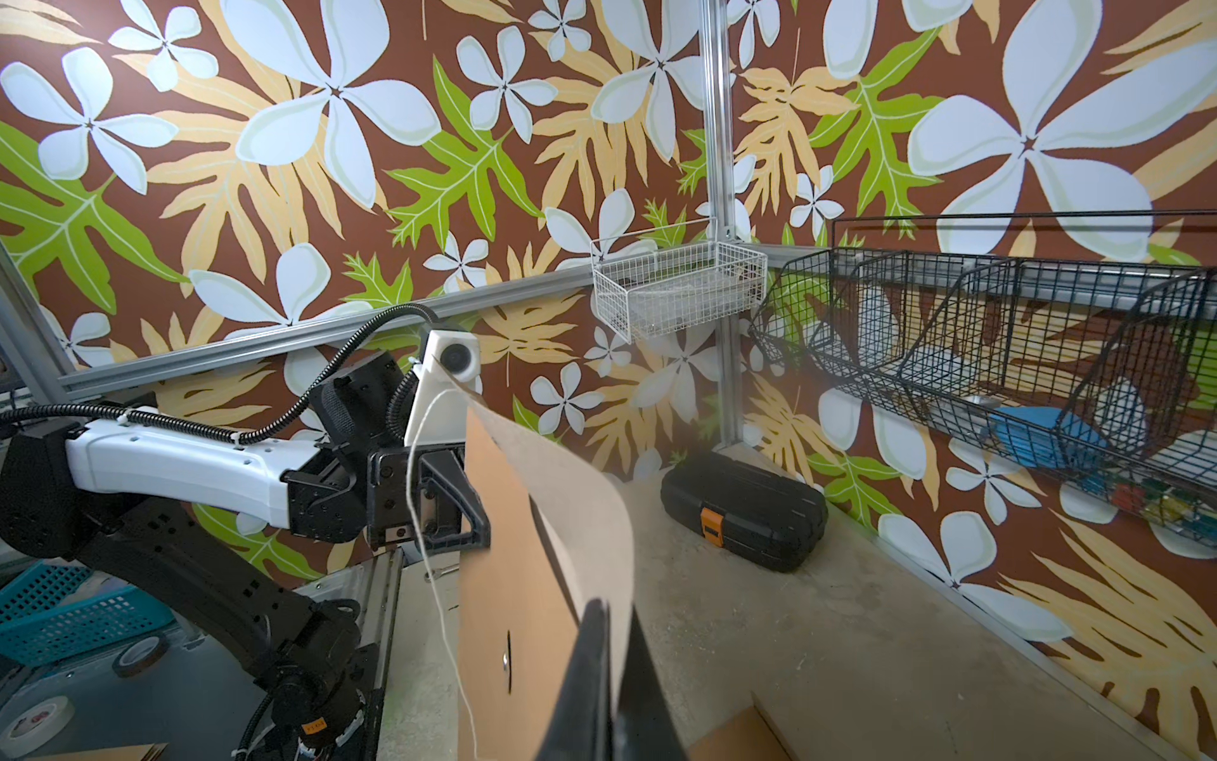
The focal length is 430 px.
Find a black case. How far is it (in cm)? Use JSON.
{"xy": [758, 513], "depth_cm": 64.5}
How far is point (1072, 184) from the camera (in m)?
0.37
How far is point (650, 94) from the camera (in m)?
0.74
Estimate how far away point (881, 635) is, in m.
0.52
